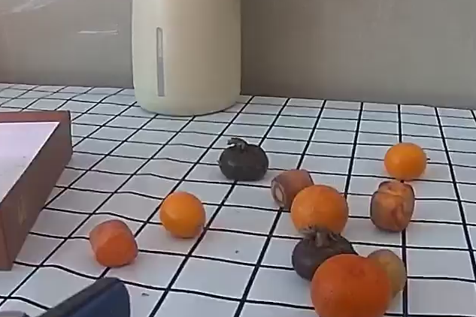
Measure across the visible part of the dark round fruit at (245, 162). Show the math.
Physical span ≈ 4.1 cm
Edges: (221, 153), (266, 171)
Span in the image = √((266 − 221)² + (171 − 153)²) = 48 px
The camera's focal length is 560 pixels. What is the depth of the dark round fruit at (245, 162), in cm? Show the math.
Distance = focal length × physical span / span in the image = 560 × 4.1 / 48 = 47.8 cm
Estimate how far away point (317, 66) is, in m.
0.738
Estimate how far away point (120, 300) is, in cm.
12.0
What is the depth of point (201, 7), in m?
0.606
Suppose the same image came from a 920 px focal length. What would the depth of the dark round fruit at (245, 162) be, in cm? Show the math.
Distance = focal length × physical span / span in the image = 920 × 4.1 / 48 = 78.6 cm
